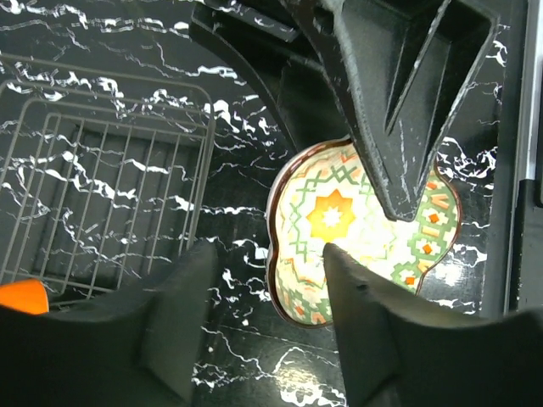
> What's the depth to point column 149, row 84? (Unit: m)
Somewhere near 0.427 m.
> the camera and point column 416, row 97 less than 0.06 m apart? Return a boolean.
false
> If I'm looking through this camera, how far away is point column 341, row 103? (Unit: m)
About 0.122 m from the camera.
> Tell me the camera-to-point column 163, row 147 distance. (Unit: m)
0.412 m from the camera.
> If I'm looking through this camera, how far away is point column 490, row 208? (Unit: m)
0.387 m from the camera.
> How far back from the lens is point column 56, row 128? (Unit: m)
Maybe 0.422 m.
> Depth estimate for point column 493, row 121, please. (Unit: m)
Its depth is about 0.404 m.
